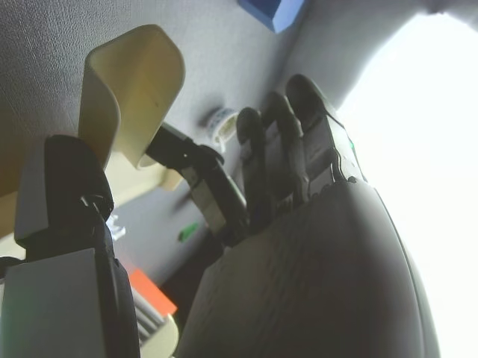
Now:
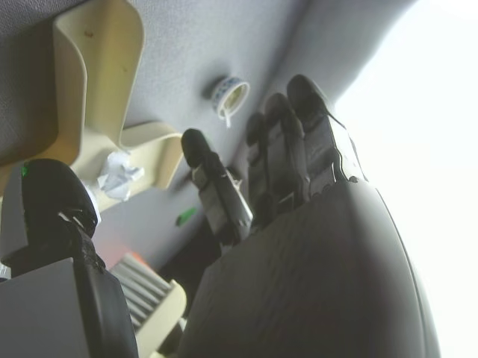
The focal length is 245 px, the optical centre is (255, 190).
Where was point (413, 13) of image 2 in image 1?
[388, 49]
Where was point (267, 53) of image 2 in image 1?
[258, 84]
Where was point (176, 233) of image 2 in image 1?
[178, 249]
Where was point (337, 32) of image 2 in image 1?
[322, 64]
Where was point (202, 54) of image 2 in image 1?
[196, 92]
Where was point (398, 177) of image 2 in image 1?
[388, 194]
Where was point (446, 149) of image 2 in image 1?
[430, 168]
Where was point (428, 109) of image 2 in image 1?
[409, 132]
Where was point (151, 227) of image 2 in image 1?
[154, 243]
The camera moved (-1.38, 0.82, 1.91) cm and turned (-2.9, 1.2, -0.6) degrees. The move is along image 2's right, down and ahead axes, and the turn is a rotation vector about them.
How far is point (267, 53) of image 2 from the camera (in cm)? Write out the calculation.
In image 1: (258, 84)
Lens distortion: small
Without the rotation = (258, 84) rotated by (2.9, -1.2, 0.6) degrees = (254, 69)
Disparity in y = 69 - 53 = 16 px
Pixels from centre = 69 - 190 = -121 px
Depth = (focal length × move down - pixels from centre × move ahead) / disparity = (245 × 0.82 - (-121) × 1.91) / 16 = (200.9 - (-231.11)) / 16 = 432.01 / 16 = 27.0 cm
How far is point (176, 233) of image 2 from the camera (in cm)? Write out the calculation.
In image 1: (178, 249)
Lens distortion: small
Without the rotation = (178, 249) rotated by (2.9, -1.2, 0.6) degrees = (173, 236)
Disparity in x = 173 - 176 = -3 px, too small to triangulate
Estimated depth ≈ 56.0 cm
